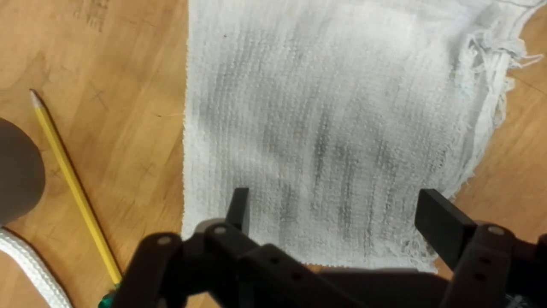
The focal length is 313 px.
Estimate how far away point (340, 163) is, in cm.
22.7
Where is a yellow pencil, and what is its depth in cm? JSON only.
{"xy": [77, 184], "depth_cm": 25.8}
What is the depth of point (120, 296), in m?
0.083
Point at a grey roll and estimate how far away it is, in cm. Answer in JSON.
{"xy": [19, 170], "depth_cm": 24.4}
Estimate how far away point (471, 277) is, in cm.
8.3
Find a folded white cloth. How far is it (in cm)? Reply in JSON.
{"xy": [325, 107], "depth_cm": 22.3}
